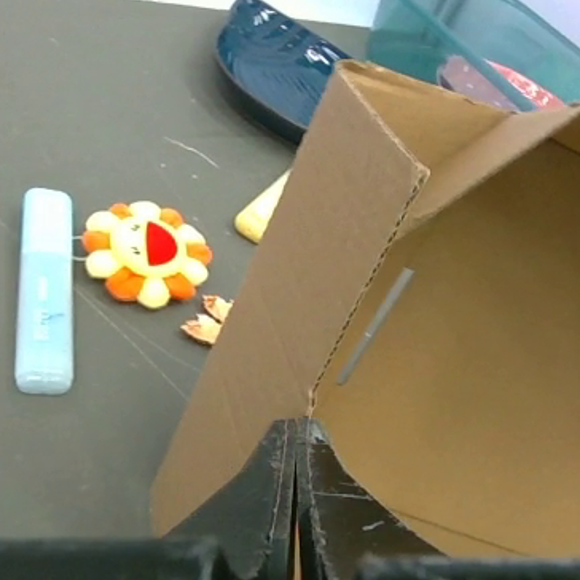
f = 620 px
(1) Pushing it away from the image centre, which direction does the paper box @ column 539, row 338 go: left or right?
Solution: right
(2) Splitting the image down the middle and listing items per half, on which half's list, left or right, does the paper box @ column 539, row 338 appear?
Solution: right
